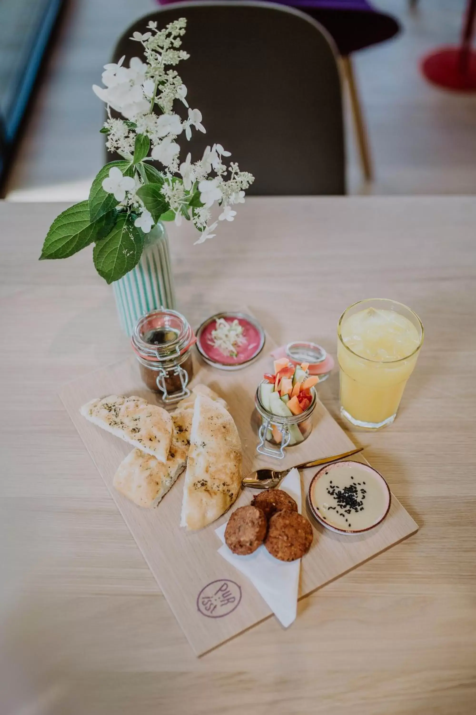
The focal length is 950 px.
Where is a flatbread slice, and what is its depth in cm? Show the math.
Pixel: (210, 465)
Edges: (202, 528), (216, 402)
Size in pixels = sqrt((216 - 202)^2 + (528 - 402)^2) = 127 px
Actual size ≈ 12.3 cm
Depth = focal length * actual size / size in pixels = 950 * 12.3 / 127 = 92.0 cm
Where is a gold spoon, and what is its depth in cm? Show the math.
Pixel: (277, 477)
Edges: (242, 485), (362, 448)
Size in pixels = sqrt((362 - 242)^2 + (485 - 448)^2) = 126 px
Actual size ≈ 12.4 cm
Depth = focal length * actual size / size in pixels = 950 * 12.4 / 126 = 93.5 cm
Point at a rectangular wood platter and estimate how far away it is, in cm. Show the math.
Pixel: (197, 550)
Edges: (74, 381), (319, 587)
Size in pixels = sqrt((319 - 74)^2 + (587 - 381)^2) = 320 px
Actual size ≈ 30.2 cm
Depth = focal length * actual size / size in pixels = 950 * 30.2 / 320 = 89.7 cm
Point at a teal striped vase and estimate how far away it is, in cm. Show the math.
Pixel: (146, 282)
Edges: (126, 332), (164, 227)
Size in pixels = sqrt((164 - 126)^2 + (332 - 227)^2) = 112 px
Actual size ≈ 11.9 cm
Depth = focal length * actual size / size in pixels = 950 * 11.9 / 112 = 100.9 cm
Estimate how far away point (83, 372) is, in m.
1.053
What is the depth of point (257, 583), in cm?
86.3
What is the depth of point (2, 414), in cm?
100.8
